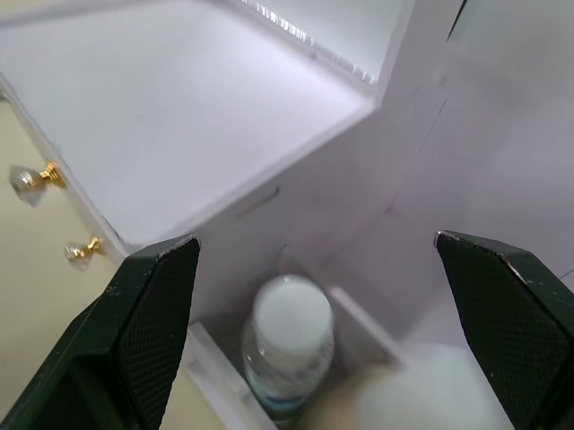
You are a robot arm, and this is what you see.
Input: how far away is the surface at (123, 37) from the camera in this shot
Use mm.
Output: 174 millimeters.
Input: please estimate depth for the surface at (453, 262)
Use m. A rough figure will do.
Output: Estimated at 0.09 meters.
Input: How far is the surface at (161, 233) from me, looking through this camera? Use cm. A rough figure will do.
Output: It's about 11 centimeters away.
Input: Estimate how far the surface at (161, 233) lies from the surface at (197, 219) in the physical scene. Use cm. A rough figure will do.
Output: Roughly 1 centimeter in a straight line.
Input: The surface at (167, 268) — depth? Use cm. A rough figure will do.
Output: 8 centimeters, roughly.
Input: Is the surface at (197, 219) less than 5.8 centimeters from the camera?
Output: No.
